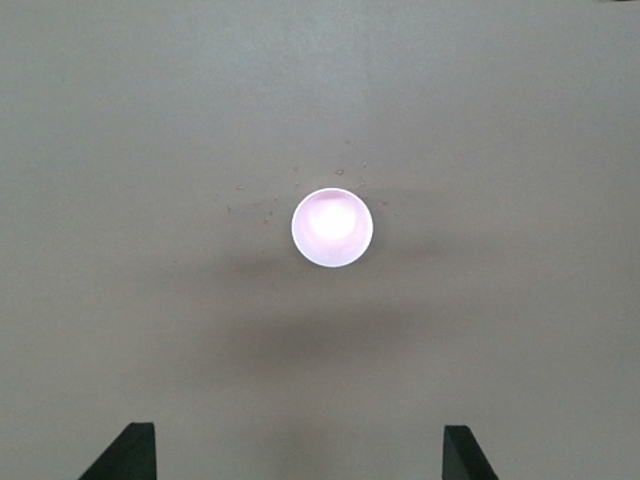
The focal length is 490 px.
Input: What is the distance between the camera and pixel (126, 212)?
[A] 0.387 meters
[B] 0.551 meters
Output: [B]
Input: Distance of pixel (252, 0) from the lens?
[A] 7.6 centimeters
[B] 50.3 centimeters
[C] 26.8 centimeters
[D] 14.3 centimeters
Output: [B]
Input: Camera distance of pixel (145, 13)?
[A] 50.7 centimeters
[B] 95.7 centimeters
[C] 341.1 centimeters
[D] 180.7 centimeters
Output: [A]
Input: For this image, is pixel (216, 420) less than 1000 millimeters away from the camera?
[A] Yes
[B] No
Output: [A]
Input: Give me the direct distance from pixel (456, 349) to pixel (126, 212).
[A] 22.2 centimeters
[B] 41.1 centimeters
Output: [B]
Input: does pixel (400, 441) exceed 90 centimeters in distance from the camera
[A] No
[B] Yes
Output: [A]
